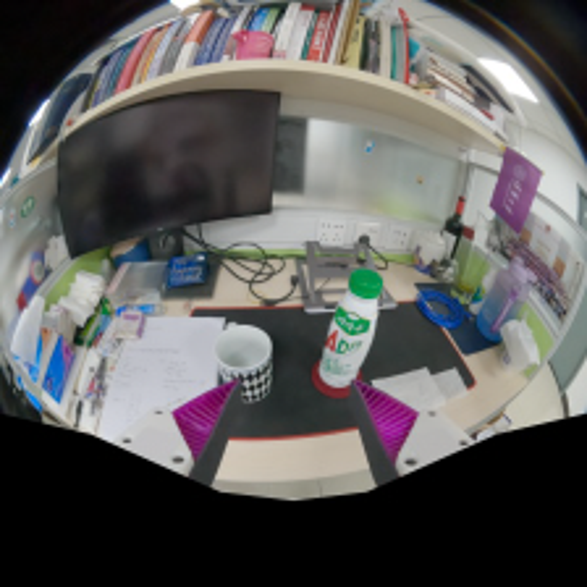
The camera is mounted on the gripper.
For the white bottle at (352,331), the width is 5.4 cm.
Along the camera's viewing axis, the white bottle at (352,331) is 27.0 cm out.
